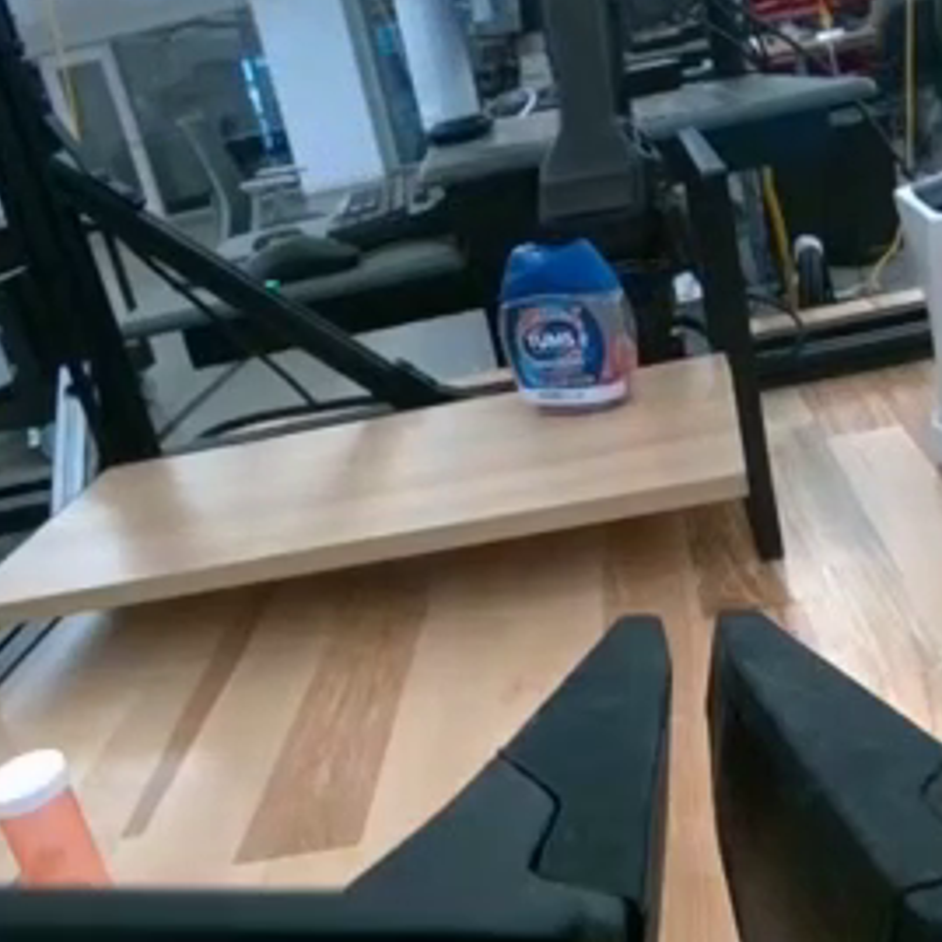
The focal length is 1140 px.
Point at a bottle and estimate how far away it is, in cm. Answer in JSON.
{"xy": [562, 306], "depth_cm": 67.1}
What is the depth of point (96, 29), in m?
3.56
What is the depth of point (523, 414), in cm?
69.3
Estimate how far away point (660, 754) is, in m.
0.07
